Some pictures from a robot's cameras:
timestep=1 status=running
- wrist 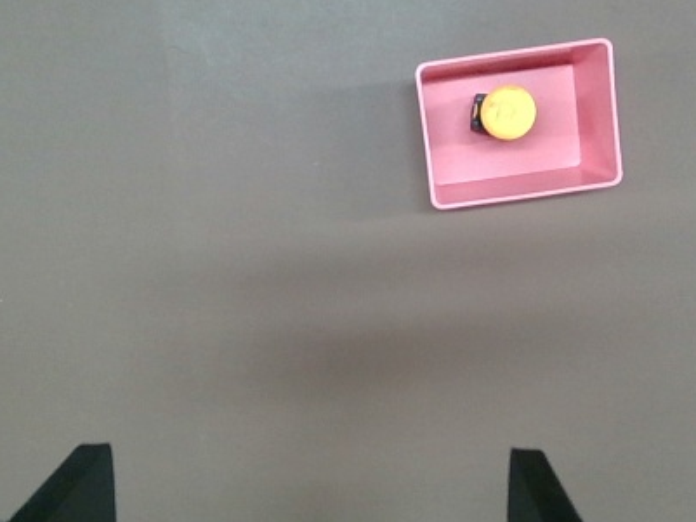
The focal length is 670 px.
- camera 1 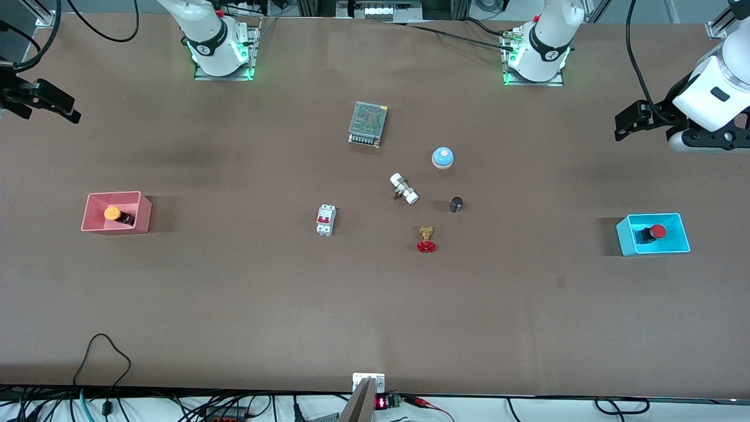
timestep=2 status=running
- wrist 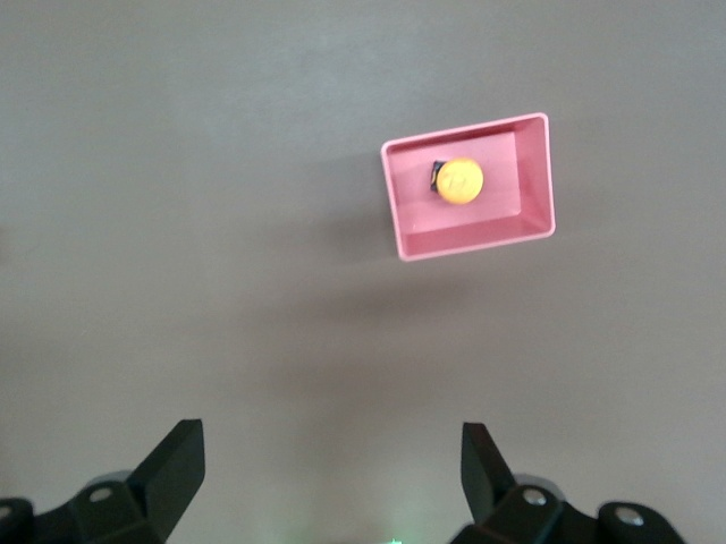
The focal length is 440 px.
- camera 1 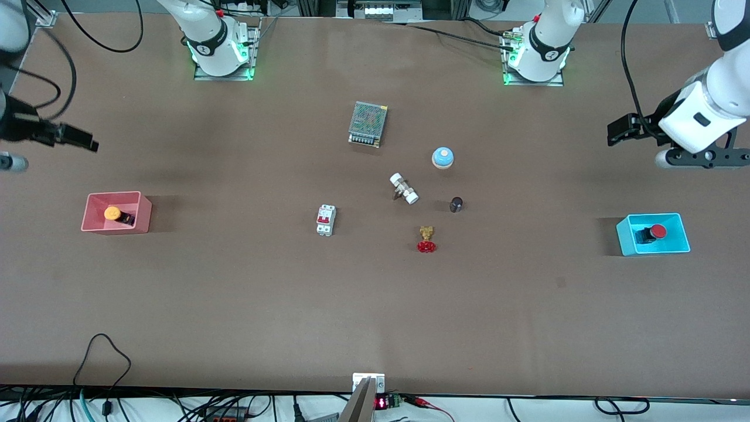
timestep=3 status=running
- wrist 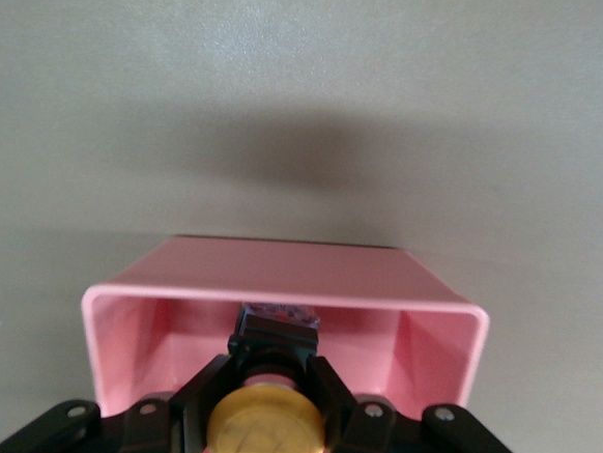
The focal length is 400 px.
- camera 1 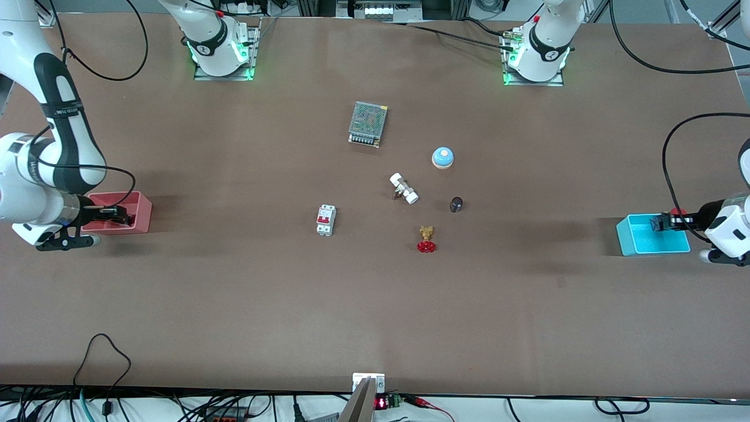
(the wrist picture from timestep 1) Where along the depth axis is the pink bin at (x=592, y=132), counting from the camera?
Around 53.5 cm
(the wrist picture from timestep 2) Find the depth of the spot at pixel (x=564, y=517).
Around 10.1 cm
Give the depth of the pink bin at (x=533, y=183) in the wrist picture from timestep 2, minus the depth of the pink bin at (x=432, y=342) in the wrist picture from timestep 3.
23.7 cm
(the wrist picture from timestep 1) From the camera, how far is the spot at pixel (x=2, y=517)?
Around 64.9 cm
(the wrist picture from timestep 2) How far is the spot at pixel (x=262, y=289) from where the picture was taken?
Around 49.4 cm
